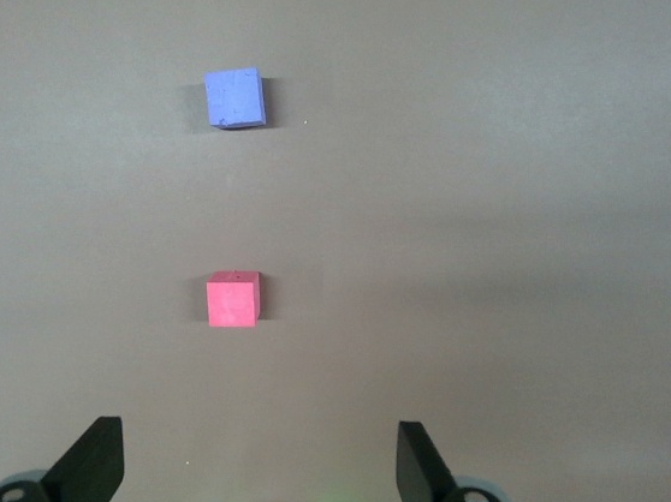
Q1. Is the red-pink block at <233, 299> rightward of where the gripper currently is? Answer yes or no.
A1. no

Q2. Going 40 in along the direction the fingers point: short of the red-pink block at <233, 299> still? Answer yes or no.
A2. no

